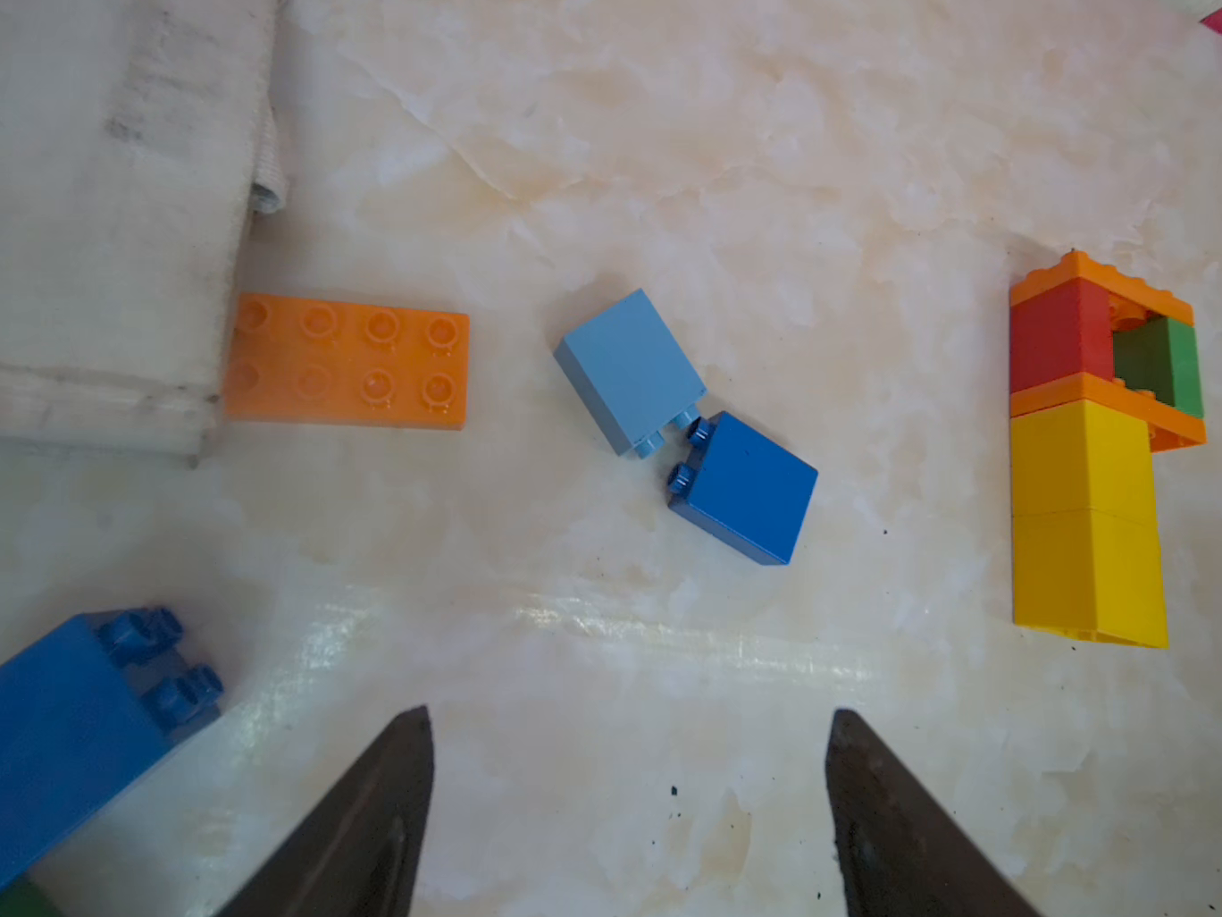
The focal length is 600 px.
required jaw opening for the light blue brick at (629, 366)	3.5 centimeters
distance camera to the light blue brick at (629, 366)	18.8 centimeters
camera depth of the larger blue brick at (16, 763)	11.4 centimeters
